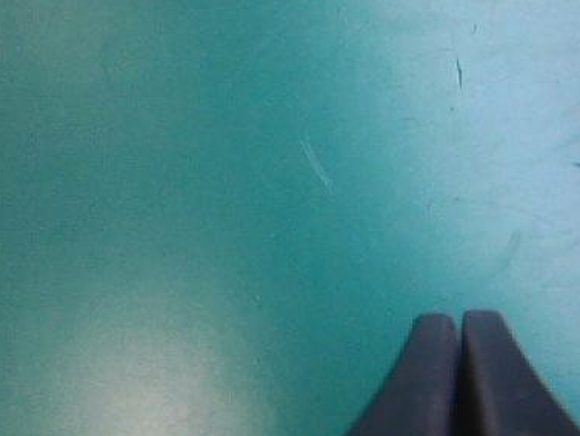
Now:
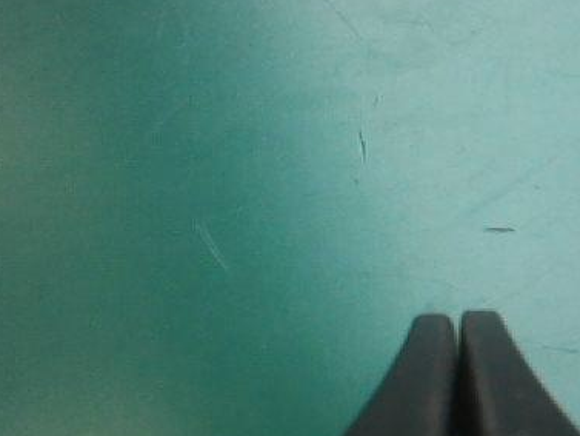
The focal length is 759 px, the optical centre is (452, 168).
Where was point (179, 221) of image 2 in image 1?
[283, 136]
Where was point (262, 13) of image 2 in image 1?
out of view
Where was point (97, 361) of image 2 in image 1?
[209, 261]
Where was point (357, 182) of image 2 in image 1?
[453, 109]
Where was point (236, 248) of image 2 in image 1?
[335, 166]
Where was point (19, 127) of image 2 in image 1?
[134, 34]
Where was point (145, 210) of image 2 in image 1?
[252, 123]
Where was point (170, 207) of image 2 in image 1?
[274, 122]
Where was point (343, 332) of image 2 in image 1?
[434, 252]
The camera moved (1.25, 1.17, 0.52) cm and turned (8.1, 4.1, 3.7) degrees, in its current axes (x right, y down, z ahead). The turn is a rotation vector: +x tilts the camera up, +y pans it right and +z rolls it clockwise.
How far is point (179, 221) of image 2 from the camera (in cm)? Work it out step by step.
Match in image 1: (283, 136)
Lens distortion: small
Corrected for the turn = (283, 136) rotated by (-8.1, -4.1, -3.7) degrees = (226, 257)
Parallax in x = 226 - 179 = 47 px
Pixels from centre = 226 - 452 = -226 px
Depth = (focal length · move right - pixels from centre · move ahead) / parallax = (759 · 1.25 - (-226) · 0.52) / 47 = (948.75 - (-117.52)) / 47 = 1066.27 / 47 = 22.7 cm
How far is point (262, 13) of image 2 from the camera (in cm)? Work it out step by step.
Match in image 1: out of view, so can't triangulate
Depth ≈ 25.6 cm
